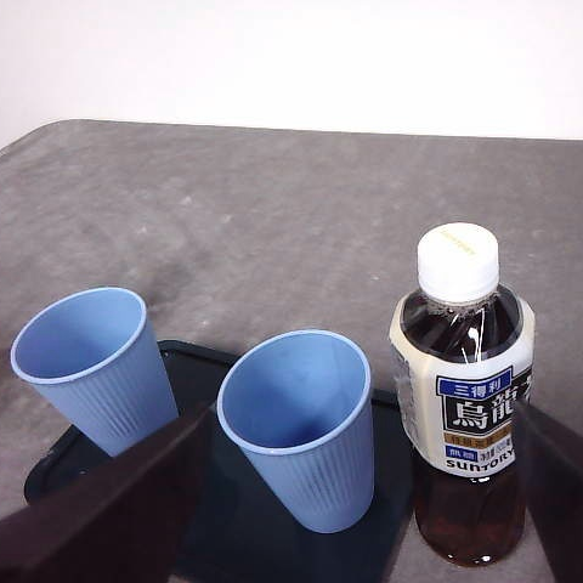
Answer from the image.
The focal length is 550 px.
If the camera were level and pointing due north, would the dark tea bottle near (463, 402) be toward the east or west?
Answer: east
If I rotate the picture 270 degrees clockwise, is the gripper above or below the dark tea bottle near (463, 402)?
Answer: below
